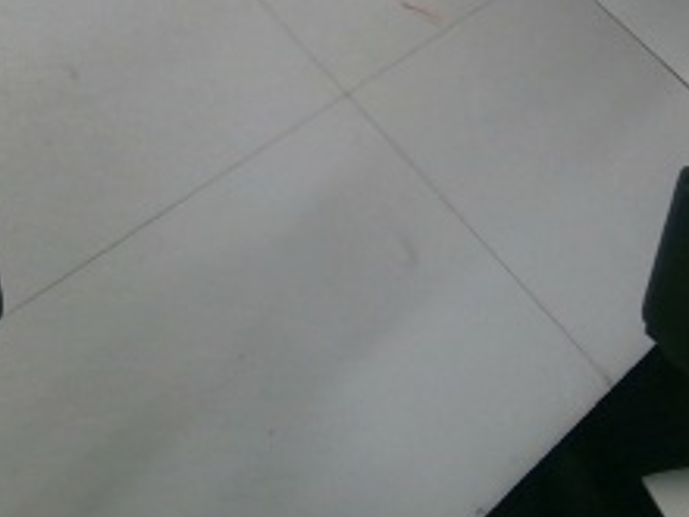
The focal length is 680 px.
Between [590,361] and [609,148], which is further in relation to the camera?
[609,148]

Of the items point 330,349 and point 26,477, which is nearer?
point 26,477

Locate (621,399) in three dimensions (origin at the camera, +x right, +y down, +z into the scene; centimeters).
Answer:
(7.6, 3.9, 19.7)

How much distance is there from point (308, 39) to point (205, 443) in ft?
0.395

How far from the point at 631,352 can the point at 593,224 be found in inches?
1.46

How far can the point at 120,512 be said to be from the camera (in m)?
0.144

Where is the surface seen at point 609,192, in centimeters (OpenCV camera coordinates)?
(7.6, -1.9, 20.5)

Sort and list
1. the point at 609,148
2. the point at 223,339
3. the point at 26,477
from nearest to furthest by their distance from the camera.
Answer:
1. the point at 26,477
2. the point at 223,339
3. the point at 609,148

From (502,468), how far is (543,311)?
0.043 metres

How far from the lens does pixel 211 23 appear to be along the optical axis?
0.646 feet

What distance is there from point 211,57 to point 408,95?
0.193 feet

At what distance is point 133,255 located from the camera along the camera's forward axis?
0.166 meters

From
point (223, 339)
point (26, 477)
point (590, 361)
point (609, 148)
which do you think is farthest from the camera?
point (609, 148)

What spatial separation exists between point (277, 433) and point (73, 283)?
6.1 cm

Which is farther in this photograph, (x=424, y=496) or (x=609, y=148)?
(x=609, y=148)

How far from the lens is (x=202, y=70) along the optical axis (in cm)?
19.0

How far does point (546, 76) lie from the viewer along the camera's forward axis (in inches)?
8.52

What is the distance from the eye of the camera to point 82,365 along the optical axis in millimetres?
153

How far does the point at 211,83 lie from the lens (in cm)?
18.9

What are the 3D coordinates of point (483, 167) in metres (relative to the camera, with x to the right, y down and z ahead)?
(0.039, -0.026, 0.199)

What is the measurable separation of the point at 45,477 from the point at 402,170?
0.120m

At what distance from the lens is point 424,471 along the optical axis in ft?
0.534

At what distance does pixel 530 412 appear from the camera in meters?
0.175
